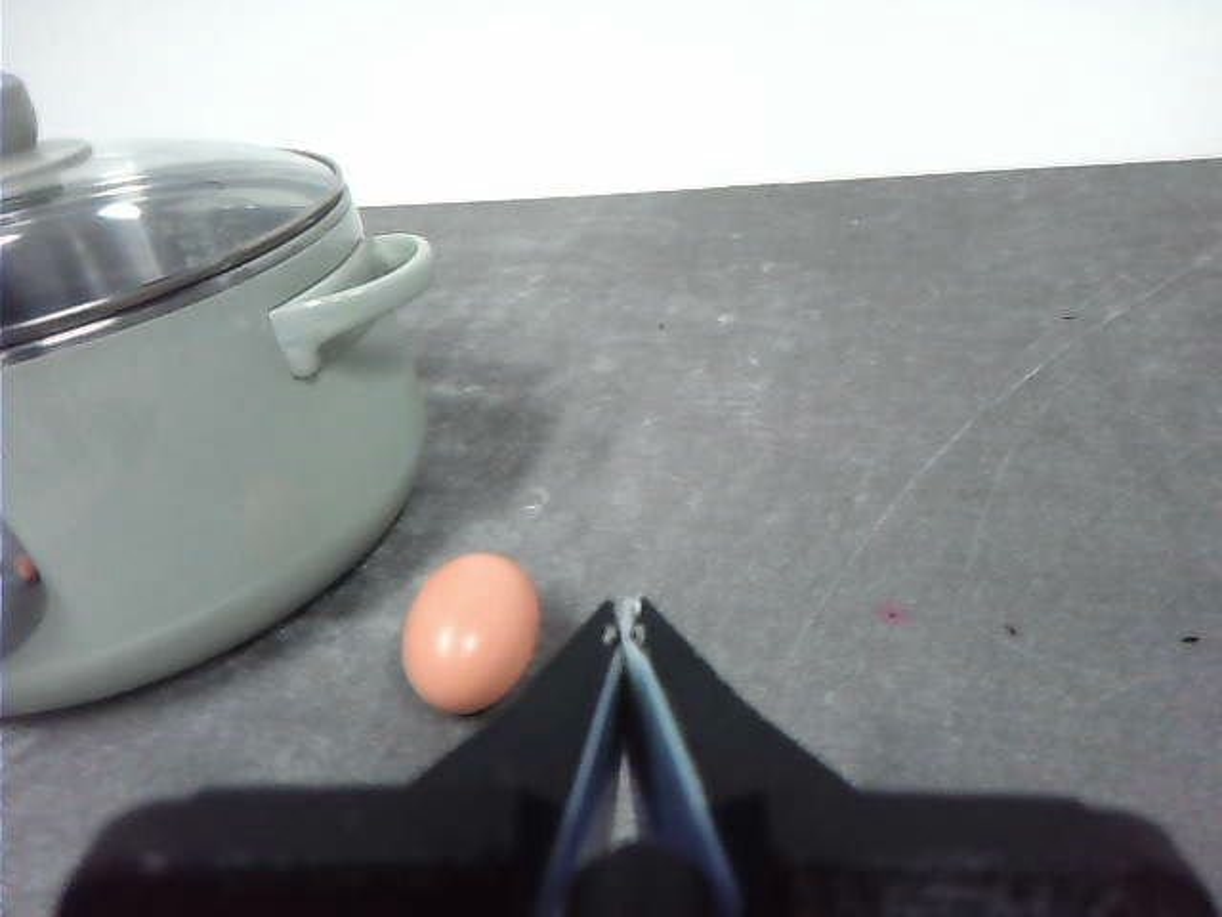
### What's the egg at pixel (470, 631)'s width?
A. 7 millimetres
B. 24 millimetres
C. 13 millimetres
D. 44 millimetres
D.

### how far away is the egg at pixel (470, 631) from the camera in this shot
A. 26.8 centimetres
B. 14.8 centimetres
A.

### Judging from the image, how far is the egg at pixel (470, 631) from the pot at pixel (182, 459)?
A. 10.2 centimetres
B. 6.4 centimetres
A.

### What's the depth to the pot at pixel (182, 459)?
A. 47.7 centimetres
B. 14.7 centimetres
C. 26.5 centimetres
C.

